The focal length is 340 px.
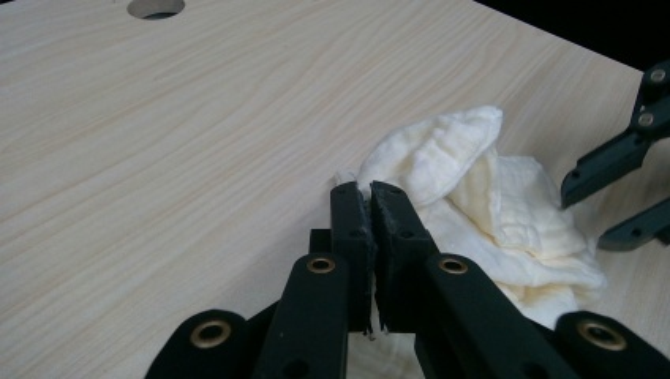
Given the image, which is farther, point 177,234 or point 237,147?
point 237,147

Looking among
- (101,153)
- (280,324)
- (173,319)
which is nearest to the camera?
(280,324)

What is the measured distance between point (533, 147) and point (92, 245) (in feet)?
0.904

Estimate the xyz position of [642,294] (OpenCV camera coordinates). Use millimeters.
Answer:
(161, 55, 179)

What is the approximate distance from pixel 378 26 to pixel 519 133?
0.162m

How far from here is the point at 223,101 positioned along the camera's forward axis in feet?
0.796

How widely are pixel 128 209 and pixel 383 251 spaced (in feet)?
0.524

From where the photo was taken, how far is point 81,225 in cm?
17.9

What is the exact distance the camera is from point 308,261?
75 millimetres

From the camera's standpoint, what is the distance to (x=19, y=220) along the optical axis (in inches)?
6.99

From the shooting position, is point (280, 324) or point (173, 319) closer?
point (280, 324)

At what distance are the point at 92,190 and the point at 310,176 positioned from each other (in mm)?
123

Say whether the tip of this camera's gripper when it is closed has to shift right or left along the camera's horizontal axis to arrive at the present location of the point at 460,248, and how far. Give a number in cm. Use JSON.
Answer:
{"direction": "right", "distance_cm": 4.0}

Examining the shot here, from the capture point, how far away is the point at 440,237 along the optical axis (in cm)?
13.7

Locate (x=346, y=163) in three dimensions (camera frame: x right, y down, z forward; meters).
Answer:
(0.007, -0.017, 0.216)

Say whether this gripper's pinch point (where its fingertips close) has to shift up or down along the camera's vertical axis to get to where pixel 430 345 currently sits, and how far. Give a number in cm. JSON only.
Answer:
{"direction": "down", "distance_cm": 2.6}

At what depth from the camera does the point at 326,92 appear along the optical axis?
25.7 centimetres

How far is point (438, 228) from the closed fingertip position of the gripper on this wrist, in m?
0.043

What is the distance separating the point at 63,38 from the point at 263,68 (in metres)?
0.163

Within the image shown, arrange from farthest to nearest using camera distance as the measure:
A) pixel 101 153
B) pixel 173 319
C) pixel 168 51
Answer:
pixel 168 51
pixel 101 153
pixel 173 319

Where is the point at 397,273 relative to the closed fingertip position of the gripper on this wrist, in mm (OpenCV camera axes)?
(5, 12, -34)

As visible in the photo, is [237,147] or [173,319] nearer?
[173,319]

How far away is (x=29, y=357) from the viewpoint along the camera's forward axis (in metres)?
0.142

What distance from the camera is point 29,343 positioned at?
145 millimetres

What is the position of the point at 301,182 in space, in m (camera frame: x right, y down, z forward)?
(-0.020, -0.004, 0.206)

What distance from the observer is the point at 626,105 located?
0.901ft

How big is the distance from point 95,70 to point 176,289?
0.193 metres
